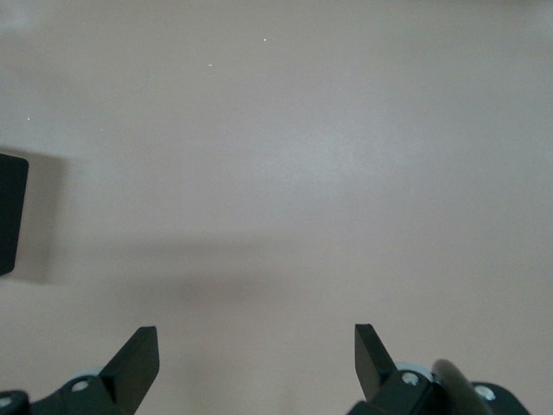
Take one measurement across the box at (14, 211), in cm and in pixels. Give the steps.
Physical span ≈ 22.0 cm
Opposite edges: (14, 156), (14, 268)
Span in the image = 268 − 156 = 112 px
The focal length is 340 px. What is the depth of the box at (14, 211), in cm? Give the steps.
Depth = focal length × physical span / span in the image = 340 × 22.0 / 112 = 66.8 cm
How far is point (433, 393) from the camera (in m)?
0.097
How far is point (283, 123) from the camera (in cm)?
63.9
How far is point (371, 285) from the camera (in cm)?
65.7
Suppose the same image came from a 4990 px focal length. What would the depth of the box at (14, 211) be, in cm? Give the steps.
Depth = focal length × physical span / span in the image = 4990 × 22.0 / 112 = 980.2 cm
